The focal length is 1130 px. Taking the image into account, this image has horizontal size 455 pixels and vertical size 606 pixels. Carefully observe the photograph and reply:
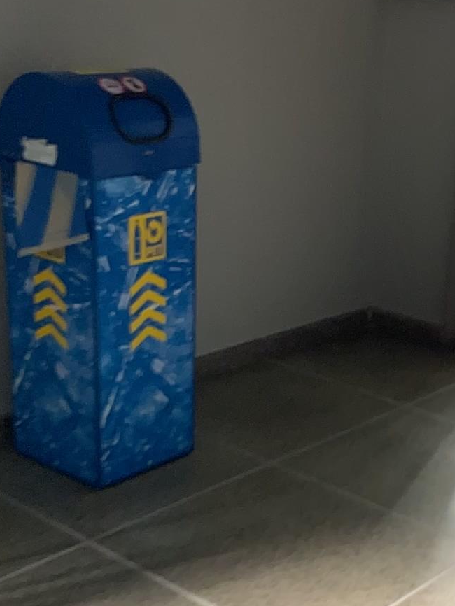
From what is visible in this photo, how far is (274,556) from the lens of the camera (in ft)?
9.02

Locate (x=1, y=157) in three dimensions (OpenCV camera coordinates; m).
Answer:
(-0.59, -0.38, 3.07)

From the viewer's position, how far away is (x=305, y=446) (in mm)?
3375

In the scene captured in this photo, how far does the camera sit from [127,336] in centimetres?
299

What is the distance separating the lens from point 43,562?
270 centimetres

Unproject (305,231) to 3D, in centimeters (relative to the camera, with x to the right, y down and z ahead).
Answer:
(30, -27, 429)

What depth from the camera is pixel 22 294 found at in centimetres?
312

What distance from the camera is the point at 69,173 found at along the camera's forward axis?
2866mm

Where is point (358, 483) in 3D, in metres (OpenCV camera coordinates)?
(0.37, 0.51, 3.14)

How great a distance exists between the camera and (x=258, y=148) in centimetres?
400

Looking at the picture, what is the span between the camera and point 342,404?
3.71m

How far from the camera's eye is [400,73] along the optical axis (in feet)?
14.1
